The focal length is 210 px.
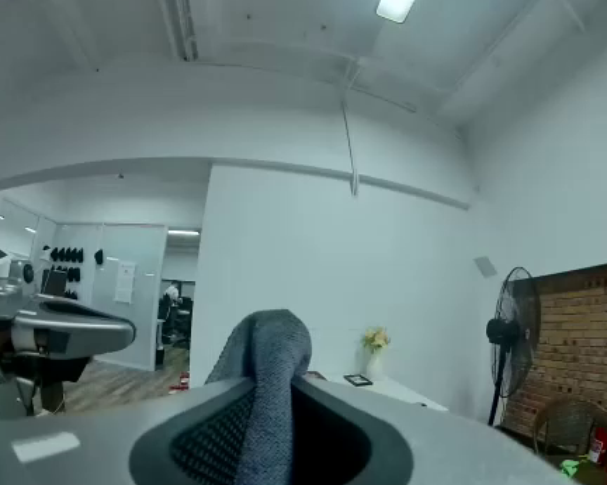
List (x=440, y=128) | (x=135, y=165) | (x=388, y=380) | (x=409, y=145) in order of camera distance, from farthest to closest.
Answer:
(x=440, y=128) > (x=409, y=145) > (x=135, y=165) > (x=388, y=380)

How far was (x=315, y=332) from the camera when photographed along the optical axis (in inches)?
49.02

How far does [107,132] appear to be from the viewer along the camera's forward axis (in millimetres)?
1291

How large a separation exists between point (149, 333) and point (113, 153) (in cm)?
289.0

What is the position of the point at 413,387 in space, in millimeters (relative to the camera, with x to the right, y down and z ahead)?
(848, 1021, 1276)

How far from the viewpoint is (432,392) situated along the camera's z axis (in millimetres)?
1294

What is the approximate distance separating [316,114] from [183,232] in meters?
2.894

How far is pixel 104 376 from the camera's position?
6.263 feet

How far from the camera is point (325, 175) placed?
1582mm

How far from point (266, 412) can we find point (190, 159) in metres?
1.667

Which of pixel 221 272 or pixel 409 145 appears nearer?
pixel 221 272

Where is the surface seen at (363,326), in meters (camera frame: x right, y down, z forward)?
(0.406, 0.544, 1.321)

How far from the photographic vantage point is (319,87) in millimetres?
1817

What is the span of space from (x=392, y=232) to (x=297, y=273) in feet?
2.615

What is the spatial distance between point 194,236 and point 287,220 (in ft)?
8.805

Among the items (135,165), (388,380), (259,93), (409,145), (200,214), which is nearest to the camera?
(388,380)

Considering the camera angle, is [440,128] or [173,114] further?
[440,128]

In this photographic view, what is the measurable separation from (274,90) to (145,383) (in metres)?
3.896

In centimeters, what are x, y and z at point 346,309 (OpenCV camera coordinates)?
(28.5, 43.0, 133.0)

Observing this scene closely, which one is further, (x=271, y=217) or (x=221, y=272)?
(x=271, y=217)

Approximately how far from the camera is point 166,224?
3143 millimetres

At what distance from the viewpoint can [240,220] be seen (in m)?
1.356

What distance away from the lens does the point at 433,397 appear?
1.286 meters
